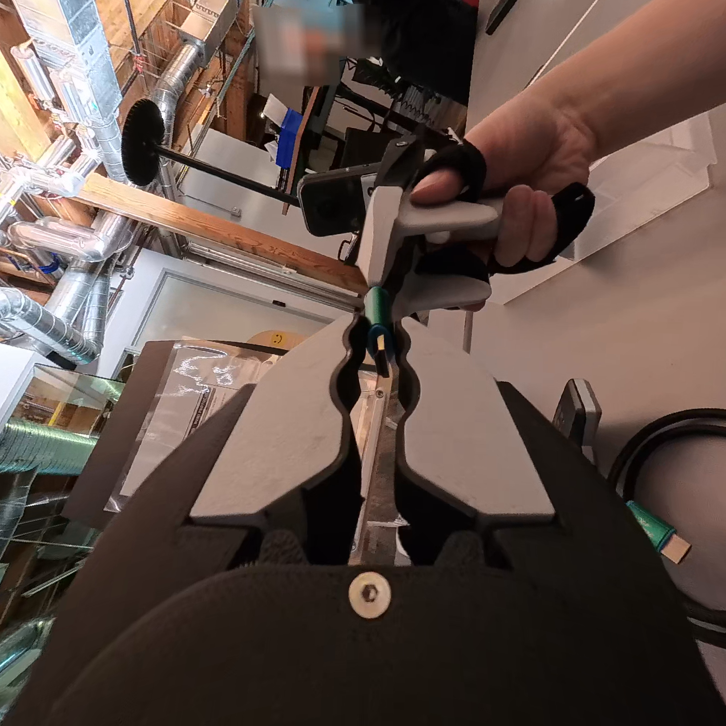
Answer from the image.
The estimated depth of the point at (322,409) from the camera is nine centimetres.
The distance from the camera to the point at (29,633) comes out to four hundred forty-eight centimetres.
Behind the point at (618,433), at a greater camera distance, sits the point at (14,262), by two hundred seventy-two centimetres.
Of the pair the point at (28,224) and the point at (305,315), the one farther out is the point at (305,315).
The distance from the camera to the point at (143,339) comes out to three hundred eighty-eight centimetres.
The distance separating the point at (322,409) and the point at (143,339) is roughly four hundred forty-three centimetres.
